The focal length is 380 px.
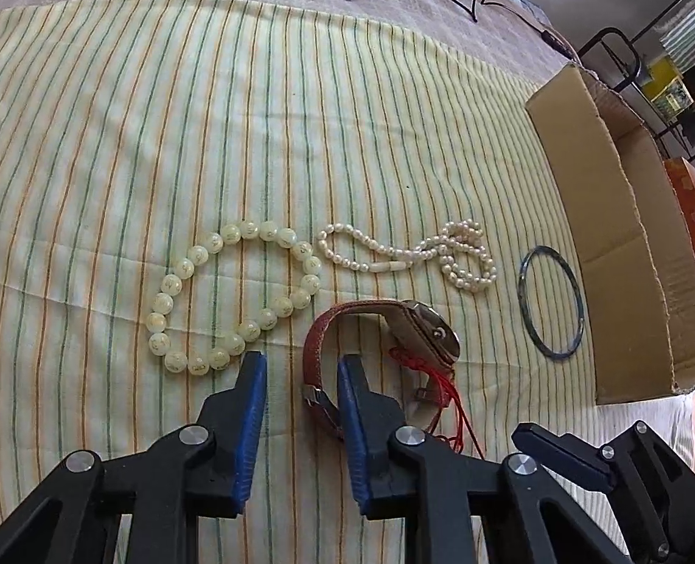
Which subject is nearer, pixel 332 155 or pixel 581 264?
pixel 332 155

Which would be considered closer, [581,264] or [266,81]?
[266,81]

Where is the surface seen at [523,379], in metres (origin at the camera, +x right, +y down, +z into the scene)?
(0.094, 0.051, 0.179)

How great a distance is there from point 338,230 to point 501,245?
10.2cm

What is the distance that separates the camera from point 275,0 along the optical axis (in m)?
0.195

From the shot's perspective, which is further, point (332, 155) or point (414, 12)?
point (414, 12)

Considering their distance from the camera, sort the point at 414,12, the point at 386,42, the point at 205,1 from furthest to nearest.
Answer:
1. the point at 414,12
2. the point at 386,42
3. the point at 205,1

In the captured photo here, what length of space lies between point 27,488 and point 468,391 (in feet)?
0.608

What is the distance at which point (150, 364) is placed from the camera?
112mm

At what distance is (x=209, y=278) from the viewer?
12.9 cm

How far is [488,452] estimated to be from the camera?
15.9cm

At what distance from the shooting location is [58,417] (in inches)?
3.61

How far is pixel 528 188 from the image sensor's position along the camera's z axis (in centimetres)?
23.1

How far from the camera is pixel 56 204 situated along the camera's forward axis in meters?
0.109

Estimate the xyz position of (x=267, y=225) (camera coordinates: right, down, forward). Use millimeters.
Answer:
(-30, -22, 140)

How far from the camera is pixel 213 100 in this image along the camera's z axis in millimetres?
151

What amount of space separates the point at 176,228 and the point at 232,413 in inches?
3.03

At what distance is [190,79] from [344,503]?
0.198 meters

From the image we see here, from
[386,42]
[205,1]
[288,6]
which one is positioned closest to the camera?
[205,1]

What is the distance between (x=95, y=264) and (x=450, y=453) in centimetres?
12.6

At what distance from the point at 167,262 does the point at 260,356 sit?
0.049 meters

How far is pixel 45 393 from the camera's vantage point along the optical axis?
0.301 ft

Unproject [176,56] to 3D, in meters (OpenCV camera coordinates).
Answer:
(-0.082, -0.114, 0.149)
